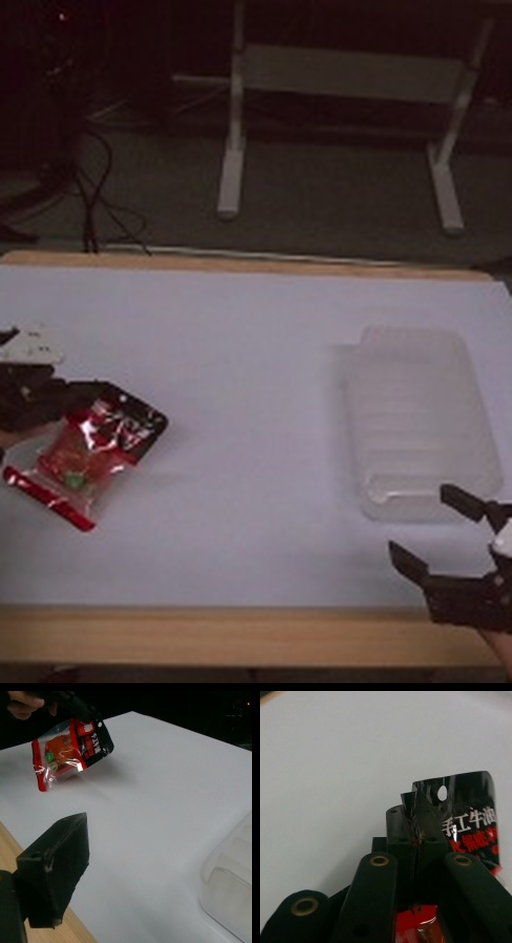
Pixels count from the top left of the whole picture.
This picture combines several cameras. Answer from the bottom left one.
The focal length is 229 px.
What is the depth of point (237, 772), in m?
0.46
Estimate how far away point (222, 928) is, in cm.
22.7
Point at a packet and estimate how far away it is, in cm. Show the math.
Pixel: (68, 749)
Opposite edges: (34, 768), (105, 727)
Size in the image = sqrt((105 - 34)^2 + (768 - 727)^2) = 82 px
True size: about 15.1 cm
Depth = focal length * true size / size in the image = 229 * 15.1 / 82 = 42.2 cm
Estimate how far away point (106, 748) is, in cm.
37.3
